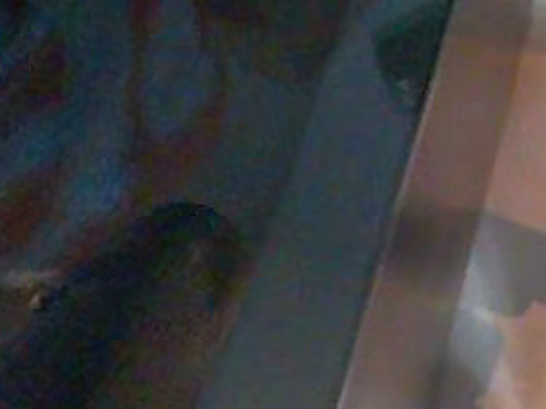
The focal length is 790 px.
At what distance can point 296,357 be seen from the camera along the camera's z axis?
0.242m

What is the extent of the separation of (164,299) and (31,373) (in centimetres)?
1.5

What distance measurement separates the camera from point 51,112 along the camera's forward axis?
28.8cm

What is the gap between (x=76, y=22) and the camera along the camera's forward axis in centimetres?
29.8

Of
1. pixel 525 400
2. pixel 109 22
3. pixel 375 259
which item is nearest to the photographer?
pixel 375 259

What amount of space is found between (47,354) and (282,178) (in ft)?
0.629

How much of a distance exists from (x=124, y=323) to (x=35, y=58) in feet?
0.794

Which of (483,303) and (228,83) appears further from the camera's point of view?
(483,303)

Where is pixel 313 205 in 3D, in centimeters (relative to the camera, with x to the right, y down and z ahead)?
(1.3, 0.0, 25.5)

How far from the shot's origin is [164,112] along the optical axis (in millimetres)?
278

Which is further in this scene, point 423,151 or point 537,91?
point 537,91

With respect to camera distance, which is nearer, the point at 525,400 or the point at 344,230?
the point at 344,230

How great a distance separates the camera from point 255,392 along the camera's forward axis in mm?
241

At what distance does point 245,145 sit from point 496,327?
1.698 feet

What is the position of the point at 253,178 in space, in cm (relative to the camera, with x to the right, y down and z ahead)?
(-0.6, -0.8, 26.3)

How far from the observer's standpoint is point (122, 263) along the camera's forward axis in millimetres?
83

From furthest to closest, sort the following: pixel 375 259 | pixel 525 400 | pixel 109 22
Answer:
pixel 525 400
pixel 109 22
pixel 375 259

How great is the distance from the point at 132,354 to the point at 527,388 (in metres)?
0.688

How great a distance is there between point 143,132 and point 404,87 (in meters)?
0.090

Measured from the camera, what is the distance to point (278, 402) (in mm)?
239

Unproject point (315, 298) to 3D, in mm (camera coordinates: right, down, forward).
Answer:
(14, 29, 246)

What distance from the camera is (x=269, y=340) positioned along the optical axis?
245mm

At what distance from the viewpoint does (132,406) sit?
0.241ft
